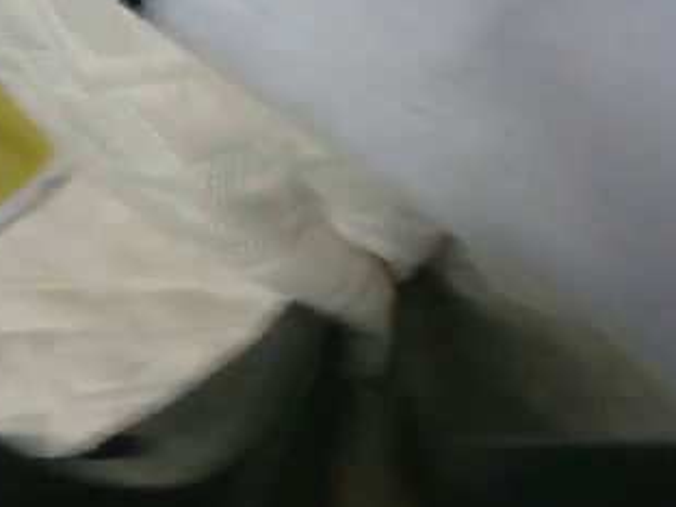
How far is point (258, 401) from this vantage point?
0.091 meters

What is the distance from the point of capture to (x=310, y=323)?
11.6 centimetres

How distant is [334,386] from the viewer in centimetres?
10.6

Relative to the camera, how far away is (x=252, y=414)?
86 mm

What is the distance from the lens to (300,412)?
8.8 centimetres

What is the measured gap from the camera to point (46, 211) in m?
0.142

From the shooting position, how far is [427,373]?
0.095m

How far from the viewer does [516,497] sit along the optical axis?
0.033 meters
